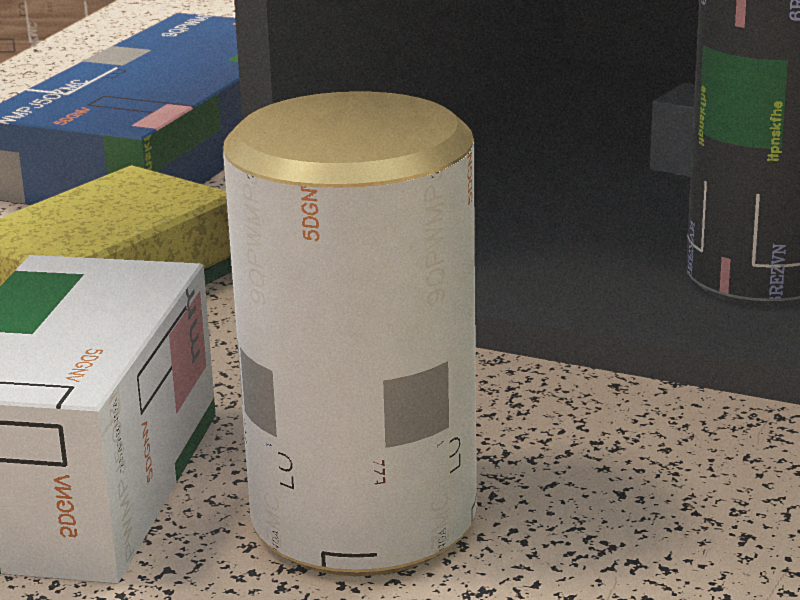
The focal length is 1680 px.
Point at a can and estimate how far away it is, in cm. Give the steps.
Location: (355, 327)
Endpoints: (347, 92), (352, 575)
Apparent size = √((352 − 347)² + (575 − 92)²) = 483 px
Actual size ≈ 13.3 cm
Distance = focal length × actual size ÷ apparent size = 1680 × 13.3 ÷ 483 = 46.3 cm
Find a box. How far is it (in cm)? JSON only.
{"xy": [126, 111], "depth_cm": 72.8}
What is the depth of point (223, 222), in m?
0.649
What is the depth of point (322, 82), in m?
0.623
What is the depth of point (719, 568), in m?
0.466
